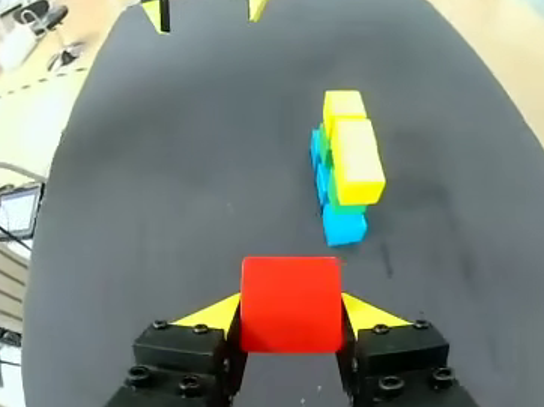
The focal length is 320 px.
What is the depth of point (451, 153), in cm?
34.9
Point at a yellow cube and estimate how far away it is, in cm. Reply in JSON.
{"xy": [358, 170], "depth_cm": 22.3}
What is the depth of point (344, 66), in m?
0.43
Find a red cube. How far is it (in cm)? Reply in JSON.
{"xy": [290, 299], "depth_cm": 8.8}
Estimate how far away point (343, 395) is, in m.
0.21
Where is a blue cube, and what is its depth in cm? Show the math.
Location: (344, 230)
Opposite edges: (323, 224), (365, 224)
Size in the image = 365 - 323 = 42 px
Actual size ~ 3.6 cm
Depth = focal length * actual size / size in the image = 320 * 3.6 / 42 = 27.4 cm
